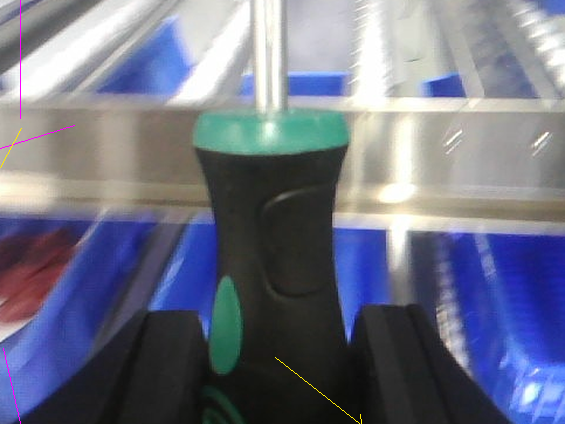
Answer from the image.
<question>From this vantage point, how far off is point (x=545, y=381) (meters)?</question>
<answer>0.670 meters from the camera.</answer>
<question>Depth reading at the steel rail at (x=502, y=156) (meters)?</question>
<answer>Estimated at 0.394 meters.</answer>
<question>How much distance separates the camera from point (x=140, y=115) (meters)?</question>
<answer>Looks like 0.413 meters.</answer>
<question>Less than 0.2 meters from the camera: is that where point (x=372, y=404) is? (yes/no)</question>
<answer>Yes</answer>
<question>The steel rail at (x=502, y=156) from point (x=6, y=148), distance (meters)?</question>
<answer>Roughly 0.374 meters in a straight line.</answer>
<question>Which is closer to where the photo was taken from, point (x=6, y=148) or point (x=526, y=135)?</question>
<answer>Pretty sure it's point (x=526, y=135).</answer>
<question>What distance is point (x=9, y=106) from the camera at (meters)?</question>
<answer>0.433 meters, roughly.</answer>
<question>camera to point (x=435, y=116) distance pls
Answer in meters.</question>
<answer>It's 0.382 meters away.</answer>
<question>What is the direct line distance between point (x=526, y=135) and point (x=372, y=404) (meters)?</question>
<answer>0.336 meters or so.</answer>
